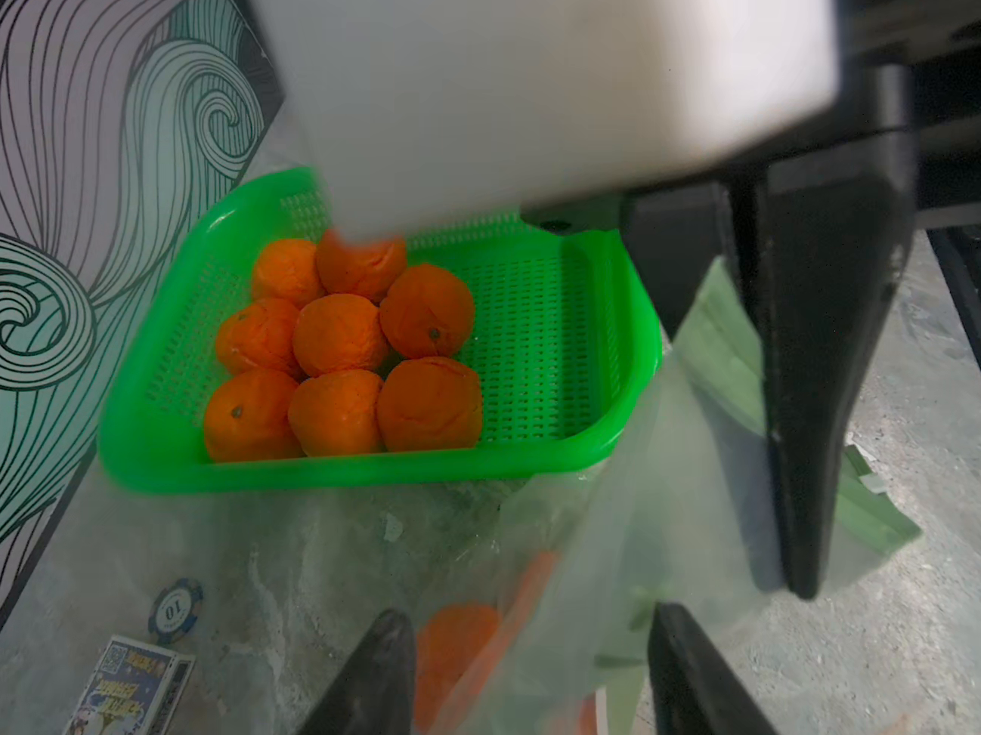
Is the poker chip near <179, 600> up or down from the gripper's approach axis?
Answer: down
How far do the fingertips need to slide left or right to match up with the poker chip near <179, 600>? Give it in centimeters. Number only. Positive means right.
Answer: -25.9
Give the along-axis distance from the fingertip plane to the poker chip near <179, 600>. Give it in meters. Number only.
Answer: 0.189
